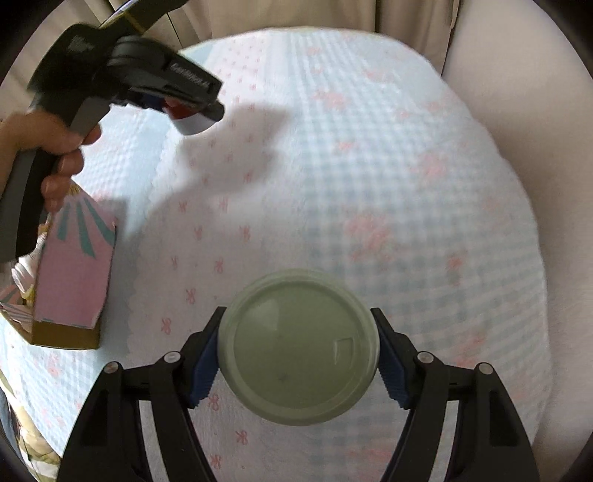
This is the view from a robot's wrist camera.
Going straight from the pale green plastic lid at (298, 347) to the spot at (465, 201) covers 22 cm.
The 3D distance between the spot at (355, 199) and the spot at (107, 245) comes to 27 cm.
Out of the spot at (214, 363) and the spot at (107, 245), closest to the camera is the spot at (214, 363).
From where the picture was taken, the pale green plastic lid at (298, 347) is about 8 cm away.
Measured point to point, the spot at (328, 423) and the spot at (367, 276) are 12 cm apart.
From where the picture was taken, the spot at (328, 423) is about 13 cm away.
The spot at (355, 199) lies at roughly 19 cm from the camera.
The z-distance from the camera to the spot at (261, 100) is 25 cm.
